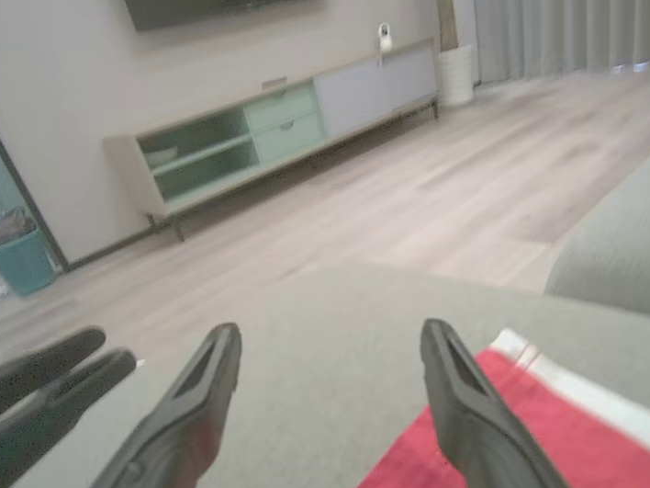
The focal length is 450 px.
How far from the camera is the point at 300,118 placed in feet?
7.99

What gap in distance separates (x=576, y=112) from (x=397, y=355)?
2495 millimetres

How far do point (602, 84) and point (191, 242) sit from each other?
8.428 ft

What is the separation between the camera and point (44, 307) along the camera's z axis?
1.81 meters

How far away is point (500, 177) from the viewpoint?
69.92 inches

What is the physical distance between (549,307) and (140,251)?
2.08 m

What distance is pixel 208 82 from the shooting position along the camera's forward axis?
2466 mm

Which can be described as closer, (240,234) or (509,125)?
(240,234)

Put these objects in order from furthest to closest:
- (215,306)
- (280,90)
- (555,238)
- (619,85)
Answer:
(619,85) > (280,90) > (215,306) > (555,238)

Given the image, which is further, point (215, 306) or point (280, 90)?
point (280, 90)

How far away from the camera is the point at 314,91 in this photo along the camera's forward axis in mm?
2466

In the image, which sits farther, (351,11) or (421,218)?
(351,11)

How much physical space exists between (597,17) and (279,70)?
221.7 centimetres

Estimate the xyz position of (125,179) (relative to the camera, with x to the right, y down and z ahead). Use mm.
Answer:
(-948, -301, 2191)

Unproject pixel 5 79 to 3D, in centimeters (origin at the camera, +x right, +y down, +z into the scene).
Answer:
(-131.4, -67.3, 191.2)

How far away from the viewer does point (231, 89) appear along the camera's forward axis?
254.8cm

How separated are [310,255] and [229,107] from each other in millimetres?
1033

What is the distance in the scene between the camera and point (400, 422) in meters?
0.27

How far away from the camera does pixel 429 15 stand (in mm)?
3413

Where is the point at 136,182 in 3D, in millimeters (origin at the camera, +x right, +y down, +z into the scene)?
(-872, -280, 2134)

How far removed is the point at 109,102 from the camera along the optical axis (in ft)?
7.13

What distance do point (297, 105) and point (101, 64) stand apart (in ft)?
3.02

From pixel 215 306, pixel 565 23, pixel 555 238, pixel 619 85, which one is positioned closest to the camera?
pixel 555 238
